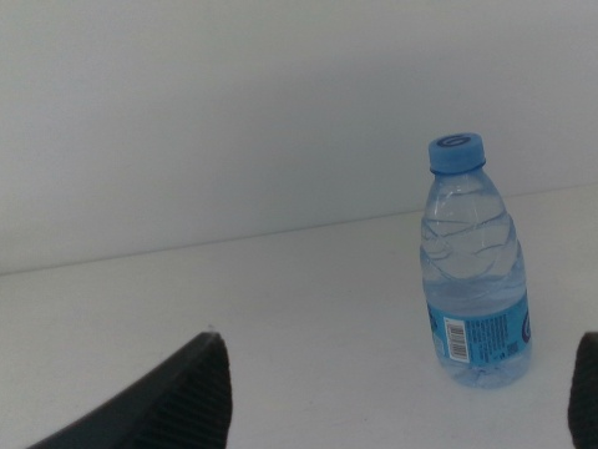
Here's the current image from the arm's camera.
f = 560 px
Input: tool tip to the bottle located at (x=472, y=257), distance please
Roughly is fine.
Output: 0.22 m.
